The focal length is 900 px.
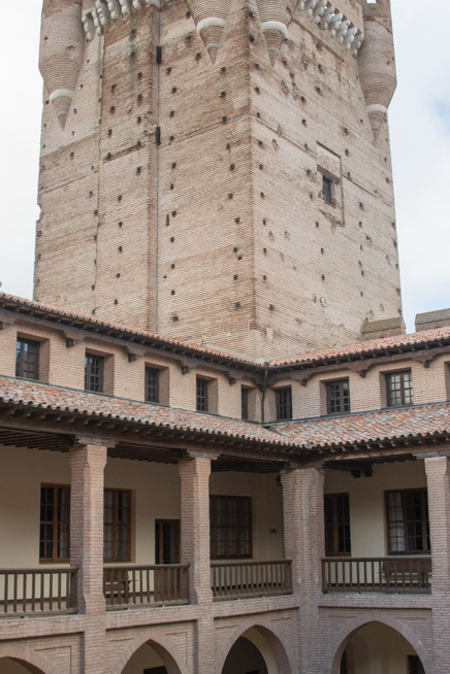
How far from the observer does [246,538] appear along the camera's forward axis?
24.7 meters

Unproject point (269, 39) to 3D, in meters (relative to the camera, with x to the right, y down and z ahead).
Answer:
(1.60, -10.64, 32.13)

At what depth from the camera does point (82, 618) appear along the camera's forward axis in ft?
52.5

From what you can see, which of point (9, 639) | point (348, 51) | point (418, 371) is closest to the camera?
point (9, 639)

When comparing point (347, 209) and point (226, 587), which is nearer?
point (226, 587)

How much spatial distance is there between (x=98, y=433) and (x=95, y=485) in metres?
0.98

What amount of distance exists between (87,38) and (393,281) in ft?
52.4

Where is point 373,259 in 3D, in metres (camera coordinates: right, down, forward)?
(5.99, -3.15, 36.29)

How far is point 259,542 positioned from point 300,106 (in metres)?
16.7

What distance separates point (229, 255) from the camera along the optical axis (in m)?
30.0

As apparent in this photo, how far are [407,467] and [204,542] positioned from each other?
669 cm

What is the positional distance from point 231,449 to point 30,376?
473cm

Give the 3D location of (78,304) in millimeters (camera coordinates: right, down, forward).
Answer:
(-5548, -1235, 34119)

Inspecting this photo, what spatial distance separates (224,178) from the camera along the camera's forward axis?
101 ft

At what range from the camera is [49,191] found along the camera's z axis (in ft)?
120

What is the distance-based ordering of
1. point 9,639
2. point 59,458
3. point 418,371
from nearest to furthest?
point 9,639
point 59,458
point 418,371

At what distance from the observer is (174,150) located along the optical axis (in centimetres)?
3262

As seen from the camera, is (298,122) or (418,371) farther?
(298,122)

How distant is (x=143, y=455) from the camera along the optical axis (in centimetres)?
2032

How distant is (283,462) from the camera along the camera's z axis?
21.8 metres

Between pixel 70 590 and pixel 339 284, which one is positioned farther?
pixel 339 284

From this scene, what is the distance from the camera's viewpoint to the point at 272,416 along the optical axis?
26028 mm

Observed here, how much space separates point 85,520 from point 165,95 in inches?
824
